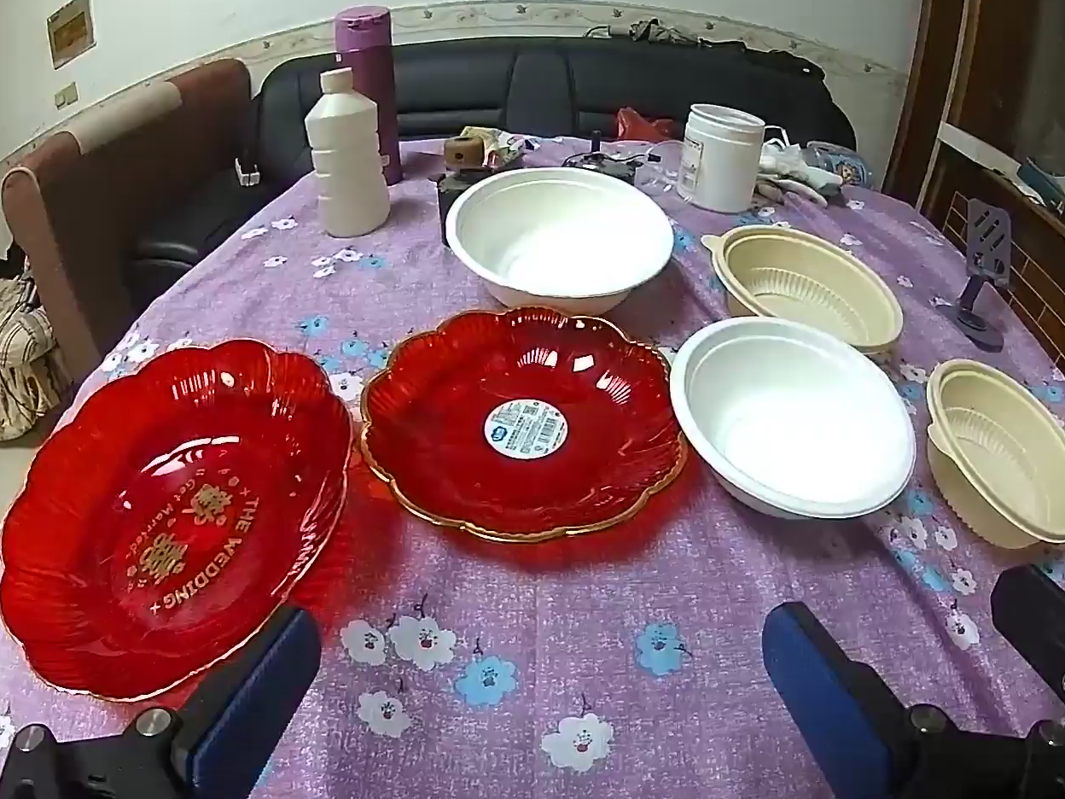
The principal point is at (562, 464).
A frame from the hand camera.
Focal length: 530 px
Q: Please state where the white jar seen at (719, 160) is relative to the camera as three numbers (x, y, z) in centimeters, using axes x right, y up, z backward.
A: (18.5, 30.2, -46.2)
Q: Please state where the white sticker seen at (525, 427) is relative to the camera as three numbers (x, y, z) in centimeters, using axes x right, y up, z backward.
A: (-0.8, 1.4, -28.6)
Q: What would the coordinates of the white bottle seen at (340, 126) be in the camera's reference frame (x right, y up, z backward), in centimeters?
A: (-17.4, 28.5, -37.2)
